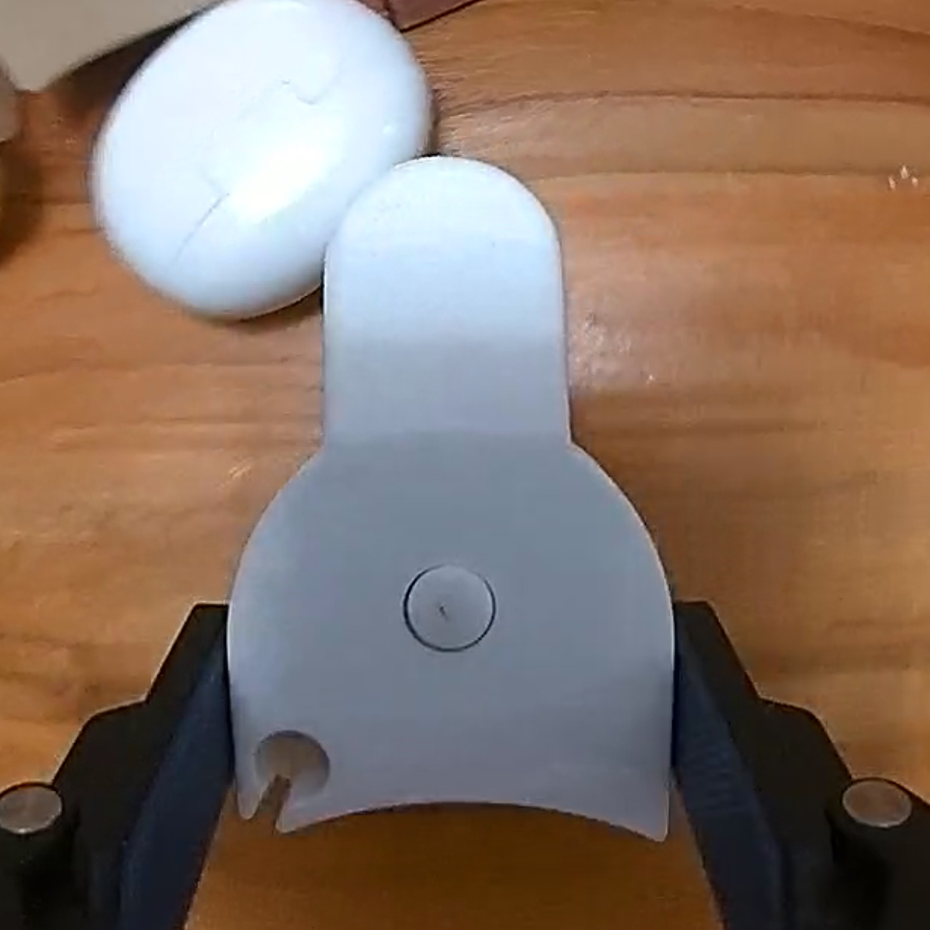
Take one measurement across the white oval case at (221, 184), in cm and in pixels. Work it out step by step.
True size ≈ 5.1 cm
Opposite edges: (142, 280), (367, 10)
Size in the image = √((367 − 142)² + (280 − 10)²) = 351 px
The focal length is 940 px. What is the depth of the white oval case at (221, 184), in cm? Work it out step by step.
Depth = focal length × true size ÷ size in the image = 940 × 5.1 ÷ 351 = 13.7 cm
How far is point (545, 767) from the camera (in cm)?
10.4
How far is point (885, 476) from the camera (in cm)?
13.6
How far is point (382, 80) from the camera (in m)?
0.13
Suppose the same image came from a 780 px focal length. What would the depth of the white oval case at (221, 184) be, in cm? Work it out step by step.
Depth = focal length × true size ÷ size in the image = 780 × 5.1 ÷ 351 = 11.3 cm
